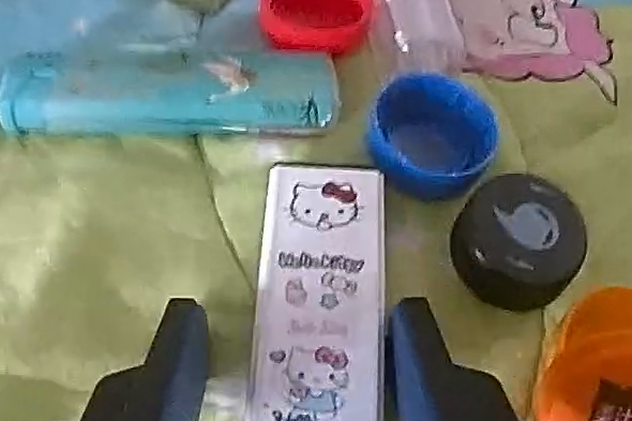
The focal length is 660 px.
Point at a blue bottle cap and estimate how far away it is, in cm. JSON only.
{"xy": [431, 135], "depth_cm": 16.1}
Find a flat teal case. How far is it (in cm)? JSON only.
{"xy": [165, 94], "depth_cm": 15.2}
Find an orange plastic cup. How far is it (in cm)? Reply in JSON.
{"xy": [614, 377], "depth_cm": 10.5}
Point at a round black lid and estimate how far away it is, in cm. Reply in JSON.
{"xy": [518, 241], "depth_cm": 13.3}
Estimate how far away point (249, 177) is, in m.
0.15
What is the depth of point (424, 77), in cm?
15.8
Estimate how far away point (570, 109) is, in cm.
17.4
